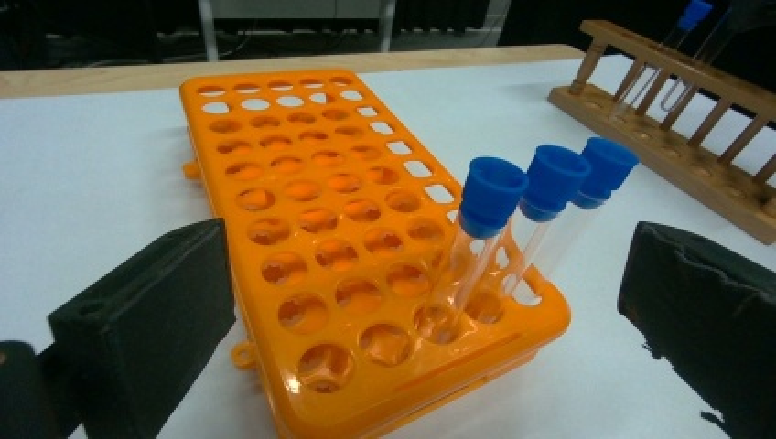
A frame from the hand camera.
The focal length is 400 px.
**Question:** width of the blue cap near column 496, row 180? Answer in a sentence.
**Answer:** My estimate is 15 millimeters.

